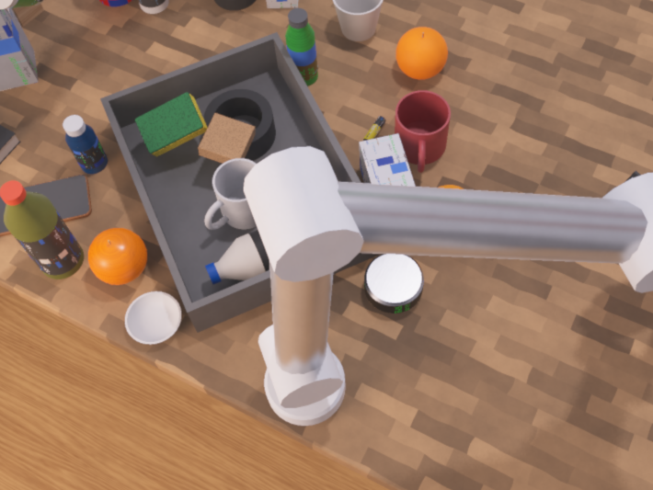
What's the z-distance of pixel (x=181, y=183) from the camera?
[1] 1.32 m [2] 0.75 m [3] 0.24 m [4] 0.42 m
-> 1
Camera distance of pixel (x=138, y=251)?
[1] 5.18 m [2] 2.50 m [3] 1.21 m
-> 3
For this image, determine the depth of the mug at (x=232, y=188).
[1] 1.30 m [2] 1.96 m
-> 1
